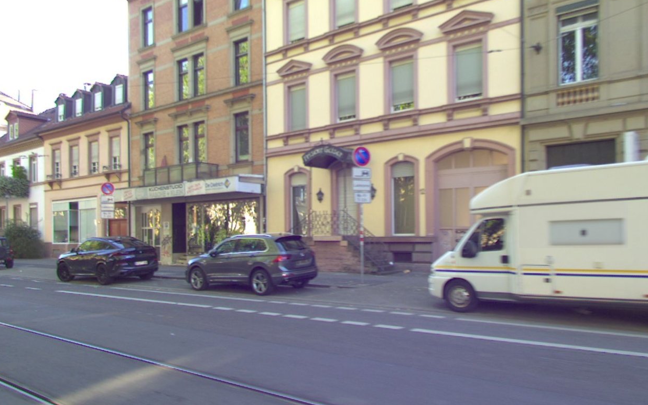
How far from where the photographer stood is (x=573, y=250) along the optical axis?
9248 mm

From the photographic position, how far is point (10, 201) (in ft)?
122

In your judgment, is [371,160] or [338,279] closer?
[371,160]

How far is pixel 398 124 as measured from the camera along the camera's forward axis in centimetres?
1882

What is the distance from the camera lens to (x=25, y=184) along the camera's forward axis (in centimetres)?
3670

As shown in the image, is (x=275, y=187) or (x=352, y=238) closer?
(x=352, y=238)

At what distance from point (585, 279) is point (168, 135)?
22.4 metres

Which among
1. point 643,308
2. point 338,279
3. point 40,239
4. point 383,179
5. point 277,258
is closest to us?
point 643,308

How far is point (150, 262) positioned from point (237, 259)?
5.93m

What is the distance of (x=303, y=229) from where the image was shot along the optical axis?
1988cm

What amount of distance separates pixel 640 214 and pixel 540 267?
1.83m

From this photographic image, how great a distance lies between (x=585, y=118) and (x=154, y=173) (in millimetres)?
19016

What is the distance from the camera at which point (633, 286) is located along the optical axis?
8.69 m

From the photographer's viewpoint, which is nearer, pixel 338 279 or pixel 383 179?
pixel 338 279

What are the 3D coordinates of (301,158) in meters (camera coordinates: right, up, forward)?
(-0.92, 1.73, 21.57)

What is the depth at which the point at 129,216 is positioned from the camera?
94.7ft

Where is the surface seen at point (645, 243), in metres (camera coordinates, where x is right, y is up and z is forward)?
(5.22, -0.65, 8.59)

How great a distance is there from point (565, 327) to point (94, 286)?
16280mm

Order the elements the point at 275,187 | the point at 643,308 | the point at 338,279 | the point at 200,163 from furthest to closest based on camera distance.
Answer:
the point at 200,163 → the point at 275,187 → the point at 338,279 → the point at 643,308

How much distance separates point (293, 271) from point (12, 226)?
2928 centimetres

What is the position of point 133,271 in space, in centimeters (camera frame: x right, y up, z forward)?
(-680, -240, 1846)

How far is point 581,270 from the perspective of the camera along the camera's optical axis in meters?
9.19

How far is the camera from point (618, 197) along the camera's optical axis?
8.86 meters
